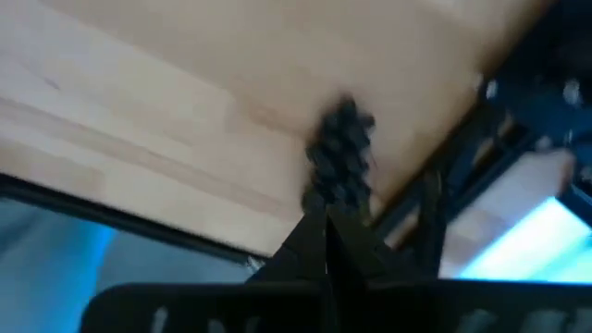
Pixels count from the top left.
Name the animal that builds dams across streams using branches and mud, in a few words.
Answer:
The beaver
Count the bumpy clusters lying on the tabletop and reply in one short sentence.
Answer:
There is one bumpy cluster on the tabletop.
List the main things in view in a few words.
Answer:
Wooden tabletop, dark bumpy cluster, black gripper, black machinery, blue glow
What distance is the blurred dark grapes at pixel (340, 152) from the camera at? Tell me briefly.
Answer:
I'd say 27.3cm.
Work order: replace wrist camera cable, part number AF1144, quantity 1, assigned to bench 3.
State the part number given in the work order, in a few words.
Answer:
AF1144
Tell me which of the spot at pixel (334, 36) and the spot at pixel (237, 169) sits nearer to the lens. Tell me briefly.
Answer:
The spot at pixel (334, 36) is in front.
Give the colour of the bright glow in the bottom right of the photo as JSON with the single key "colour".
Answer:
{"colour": "blue"}
